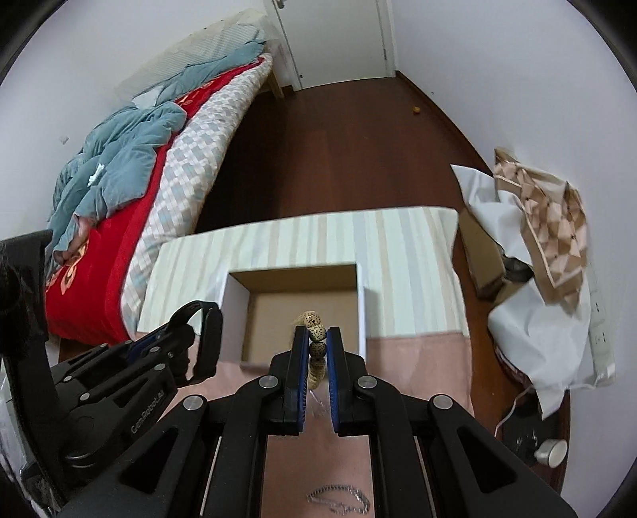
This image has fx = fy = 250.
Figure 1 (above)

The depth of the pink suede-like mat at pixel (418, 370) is 27.6cm.
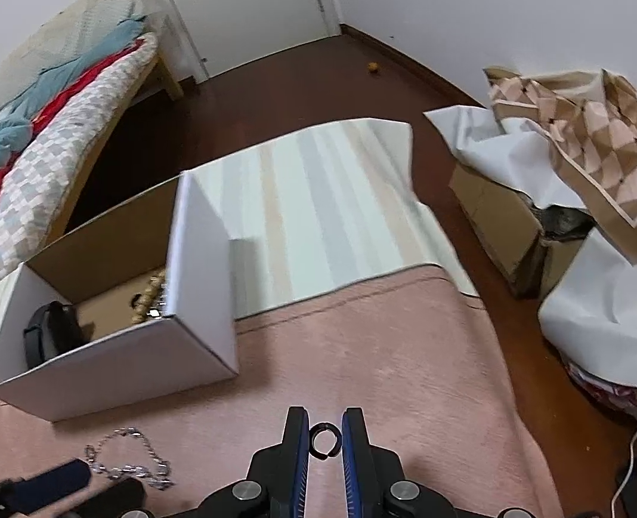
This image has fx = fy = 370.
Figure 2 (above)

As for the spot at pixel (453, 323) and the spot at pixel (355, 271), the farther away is the spot at pixel (355, 271).
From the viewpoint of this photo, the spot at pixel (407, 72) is 144.6cm away.
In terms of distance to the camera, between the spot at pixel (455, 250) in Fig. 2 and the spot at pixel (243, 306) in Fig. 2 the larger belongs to the spot at pixel (455, 250) in Fig. 2.
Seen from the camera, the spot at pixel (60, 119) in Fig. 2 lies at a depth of 80.9cm.
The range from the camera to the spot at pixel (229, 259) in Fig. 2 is 26.2cm.
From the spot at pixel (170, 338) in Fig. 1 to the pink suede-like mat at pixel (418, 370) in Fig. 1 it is 27.8cm.
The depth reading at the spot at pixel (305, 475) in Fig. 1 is 23.6cm.
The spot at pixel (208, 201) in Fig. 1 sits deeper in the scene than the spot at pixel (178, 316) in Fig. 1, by 106.7cm.
